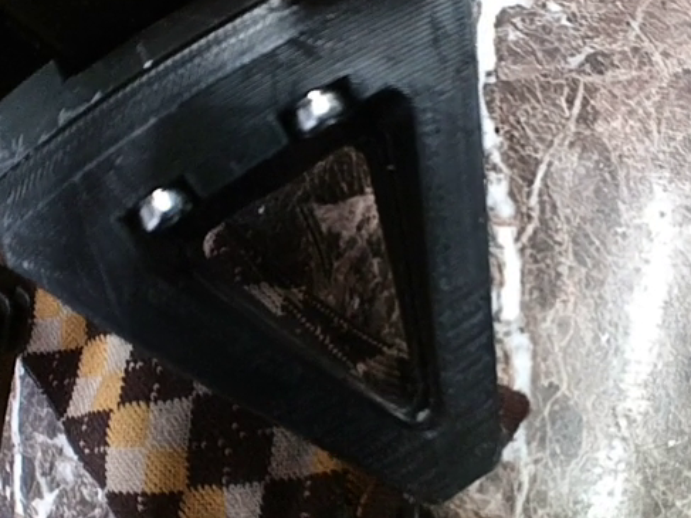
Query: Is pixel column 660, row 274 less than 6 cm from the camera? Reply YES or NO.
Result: NO
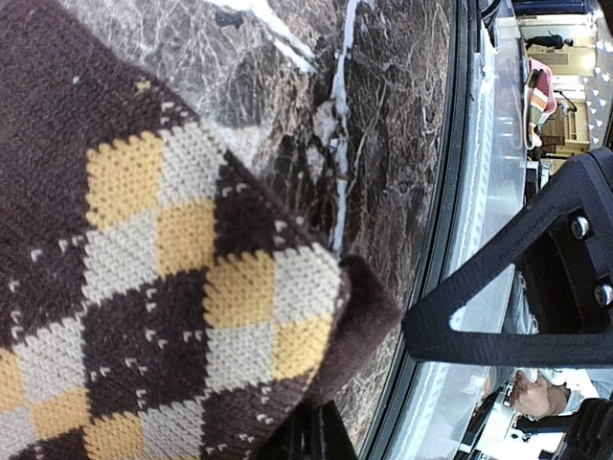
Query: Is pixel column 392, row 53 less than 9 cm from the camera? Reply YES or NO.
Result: NO
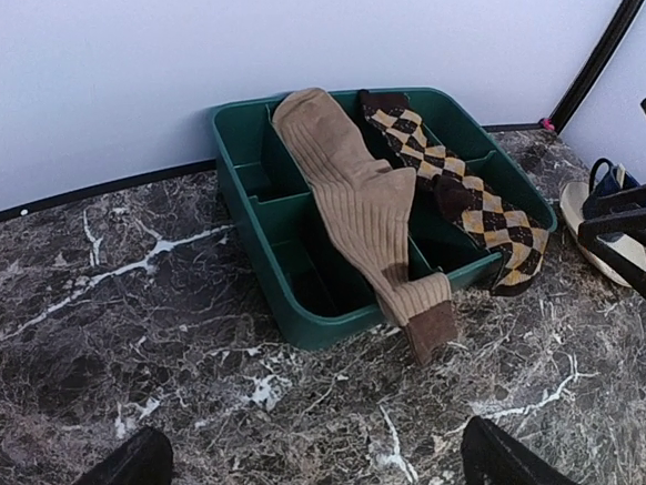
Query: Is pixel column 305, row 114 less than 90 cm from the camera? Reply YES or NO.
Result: YES
